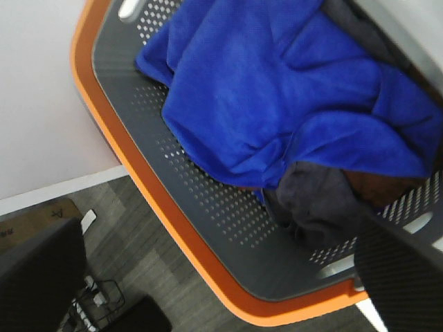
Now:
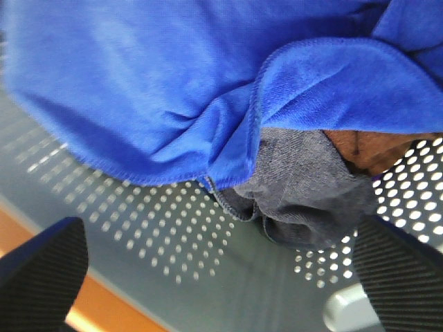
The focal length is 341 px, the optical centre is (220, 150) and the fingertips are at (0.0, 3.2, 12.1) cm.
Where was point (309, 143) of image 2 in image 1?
[331, 175]
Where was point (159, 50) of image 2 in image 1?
[248, 107]
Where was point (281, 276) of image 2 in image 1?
[297, 264]
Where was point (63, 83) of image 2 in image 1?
[191, 117]
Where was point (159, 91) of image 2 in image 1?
[243, 130]
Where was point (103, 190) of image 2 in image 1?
[198, 179]
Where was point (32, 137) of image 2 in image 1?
[169, 141]
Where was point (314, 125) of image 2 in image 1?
[336, 164]
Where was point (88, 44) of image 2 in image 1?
[210, 98]
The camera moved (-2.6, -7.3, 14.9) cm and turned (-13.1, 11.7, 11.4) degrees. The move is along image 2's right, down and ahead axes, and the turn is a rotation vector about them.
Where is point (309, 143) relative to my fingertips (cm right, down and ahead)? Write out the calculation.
Match in image 1: (331, 175)
Lens distortion: small
With the camera's turn undone = (331, 175) rotated by (13.1, -11.7, -11.4) degrees = (254, 82)
Disparity in y = 82 - 143 = -61 px
Pixels from centre = 82 - 150 = -68 px
Depth = (focal length · move down - pixels from centre · move ahead) / disparity = (341 · (-7.3) - (-68) · 14.9) / (-61) = (-2489.3 - (-1013.2)) / (-61) = -1476.1 / (-61) = 24.2 cm
Right of the camera = (x - centre x) · depth / focal length = (309 - 220) · 24.2 / 341 = 6.3 cm
Down from the camera = (y - centre y) · depth / focal length = (143 - 150) · 24.2 / 341 = -0.5 cm
Offset = (right, down, depth) - fingertips = (6.3, -0.5, 24.2) - (0.0, 3.2, 12.1) = (6.3, -3.7, 12.1) cm
Between the fingers? no
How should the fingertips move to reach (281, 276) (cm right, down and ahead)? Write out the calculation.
Match in image 1: (297, 264)
Lens distortion: small
With the camera's turn undone = (297, 264) rotated by (13.1, -11.7, -11.4) degrees = (236, 171)
Disparity in y = 171 - 276 = -105 px
Pixels from centre = 171 - 150 = 21 px
Depth = (focal length · move down - pixels from centre · move ahead) / disparity = (341 · (-7.3) - 21 · 14.9) / (-105) = (-2489.3 - 312.9) / (-105) = -2802.2 / (-105) = 26.7 cm
Right of the camera = (x - centre x) · depth / focal length = (281 - 220) · 26.7 / 341 = 4.8 cm
Down from the camera = (y - centre y) · depth / focal length = (276 - 150) · 26.7 / 341 = 9.9 cm
Offset = (right, down, depth) - fingertips = (4.8, 9.9, 26.7) - (0.0, 3.2, 12.1) = (4.8, 6.7, 14.6) cm
Between the fingers? no
